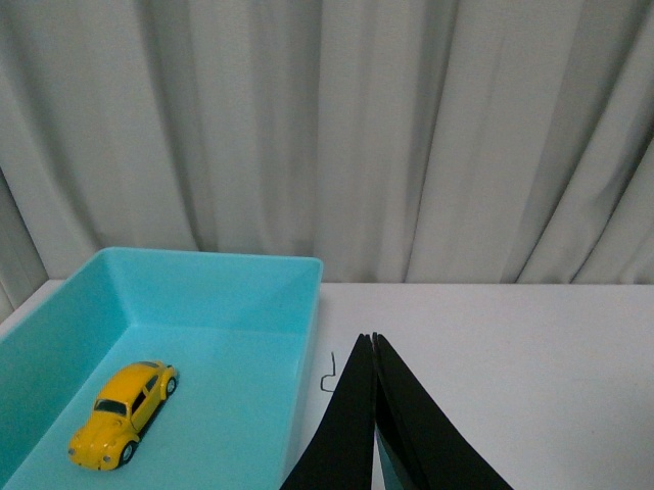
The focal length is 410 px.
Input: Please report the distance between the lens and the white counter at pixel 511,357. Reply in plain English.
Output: The white counter at pixel 511,357 is at a depth of 0.447m.
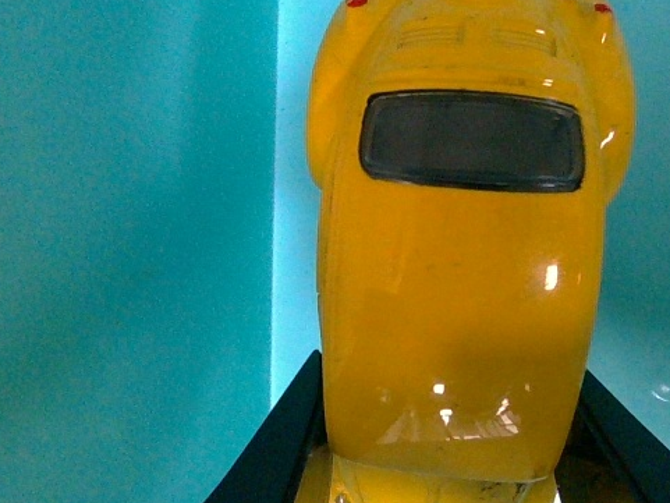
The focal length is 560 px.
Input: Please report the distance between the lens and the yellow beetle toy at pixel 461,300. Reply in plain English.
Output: The yellow beetle toy at pixel 461,300 is at a depth of 0.067m.
